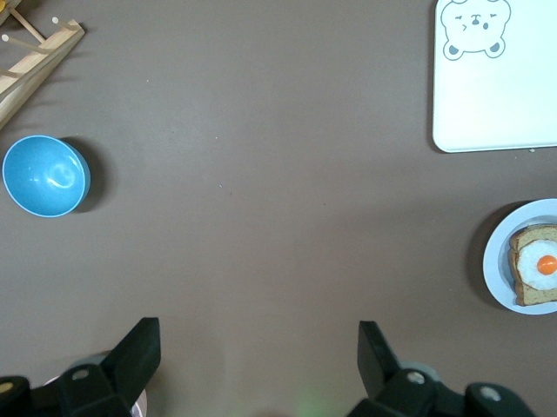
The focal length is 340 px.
Query: Could you estimate how far the surface at (364, 217) is from the camera? [cm] Leave out the unit.
Result: 62.0
Query: Could you estimate how far the surface at (79, 138) is from the camera? [cm] Leave out the unit.
Result: 58.8
Query: Could you estimate how far the surface at (77, 31) is from the camera? [cm] Leave out the unit.
Result: 54.4
Query: Could you estimate how far the surface at (178, 370) is from the camera? [cm] Leave out the unit.
Result: 67.5
Query: Could you estimate how far the surface at (406, 240) is from the camera? [cm] Leave out the unit.
Result: 62.9
